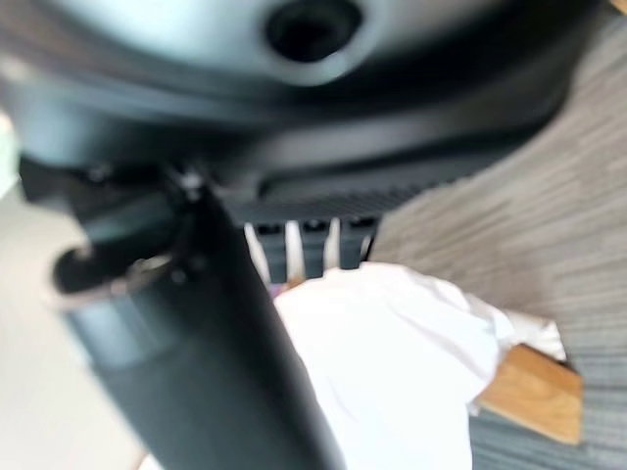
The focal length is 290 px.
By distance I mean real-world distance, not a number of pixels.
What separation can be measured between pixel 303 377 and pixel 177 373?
36 mm

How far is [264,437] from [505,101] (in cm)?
8.8

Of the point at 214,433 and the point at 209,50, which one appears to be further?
the point at 214,433

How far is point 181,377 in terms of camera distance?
62 mm

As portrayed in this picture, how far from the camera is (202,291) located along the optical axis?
0.062 m

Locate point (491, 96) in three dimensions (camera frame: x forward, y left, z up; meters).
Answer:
(0.048, -0.029, 0.024)

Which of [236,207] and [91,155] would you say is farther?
[236,207]

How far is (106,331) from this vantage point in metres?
0.057

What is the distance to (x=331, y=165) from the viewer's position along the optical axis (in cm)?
5.6

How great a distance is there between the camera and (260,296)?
0.074m

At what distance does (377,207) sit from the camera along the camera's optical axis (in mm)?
78

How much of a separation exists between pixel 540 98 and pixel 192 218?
6.8cm

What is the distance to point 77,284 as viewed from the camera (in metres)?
0.058

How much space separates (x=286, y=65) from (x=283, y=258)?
100 mm

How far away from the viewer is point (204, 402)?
0.066 m

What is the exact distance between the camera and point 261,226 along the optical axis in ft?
0.387

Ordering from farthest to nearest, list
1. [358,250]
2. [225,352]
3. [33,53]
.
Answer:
[358,250] → [225,352] → [33,53]

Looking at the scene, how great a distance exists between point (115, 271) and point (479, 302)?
61.3cm

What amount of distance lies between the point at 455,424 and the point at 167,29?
604mm

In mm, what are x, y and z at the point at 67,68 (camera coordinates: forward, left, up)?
(43, 36, 26)

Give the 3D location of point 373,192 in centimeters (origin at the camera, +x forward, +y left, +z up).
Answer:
(6.8, -1.4, 1.2)

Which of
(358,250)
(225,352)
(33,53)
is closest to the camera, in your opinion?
(33,53)

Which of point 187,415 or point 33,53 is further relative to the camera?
point 187,415
